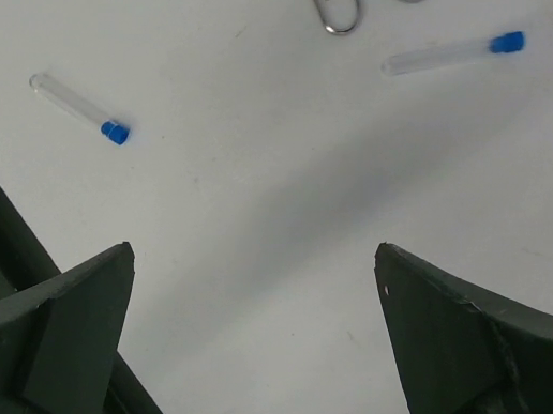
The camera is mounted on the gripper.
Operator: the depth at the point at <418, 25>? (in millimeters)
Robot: 282 mm
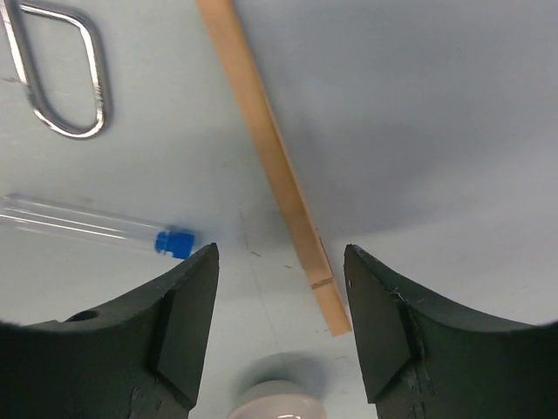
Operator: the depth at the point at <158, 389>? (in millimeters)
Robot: 79 mm
